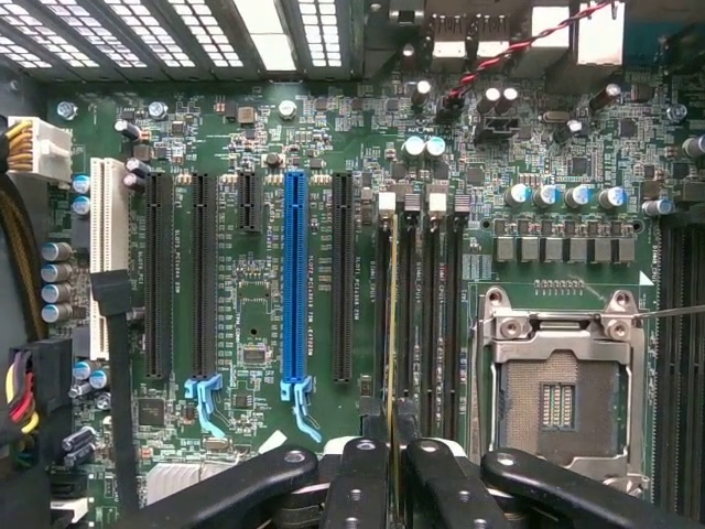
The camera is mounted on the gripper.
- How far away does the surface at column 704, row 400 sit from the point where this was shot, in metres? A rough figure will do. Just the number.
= 0.19
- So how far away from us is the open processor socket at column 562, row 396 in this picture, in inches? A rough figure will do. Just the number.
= 7
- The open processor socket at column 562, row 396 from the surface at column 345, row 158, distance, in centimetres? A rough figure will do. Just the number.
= 14
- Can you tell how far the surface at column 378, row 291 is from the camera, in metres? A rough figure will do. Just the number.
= 0.19
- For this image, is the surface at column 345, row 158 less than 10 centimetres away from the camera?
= no
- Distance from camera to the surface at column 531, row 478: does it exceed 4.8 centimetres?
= yes
